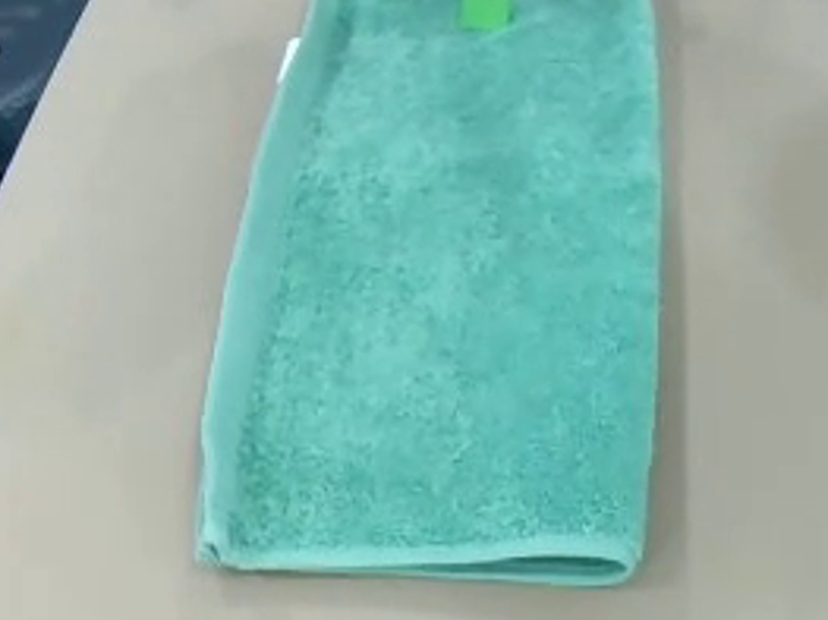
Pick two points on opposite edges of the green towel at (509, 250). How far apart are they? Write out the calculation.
Real size ≈ 17.2 cm
Edge pixels: (240, 238), (658, 258)
Apparent size = sqrt((658 - 240)^2 + (258 - 238)^2) = 418 px
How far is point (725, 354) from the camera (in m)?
0.43
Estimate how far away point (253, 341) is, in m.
0.44
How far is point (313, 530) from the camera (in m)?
0.40
